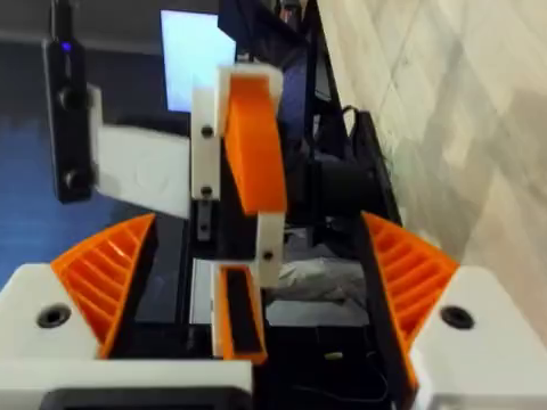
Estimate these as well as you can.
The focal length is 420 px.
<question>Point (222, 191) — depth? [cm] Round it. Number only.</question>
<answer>28</answer>
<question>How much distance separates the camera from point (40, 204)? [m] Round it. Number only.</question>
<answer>2.11</answer>
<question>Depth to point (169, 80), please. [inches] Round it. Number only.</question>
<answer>72</answer>
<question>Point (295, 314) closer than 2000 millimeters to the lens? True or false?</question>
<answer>True</answer>
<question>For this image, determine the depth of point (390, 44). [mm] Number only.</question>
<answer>444</answer>
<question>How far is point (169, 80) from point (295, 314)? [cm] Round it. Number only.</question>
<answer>114</answer>
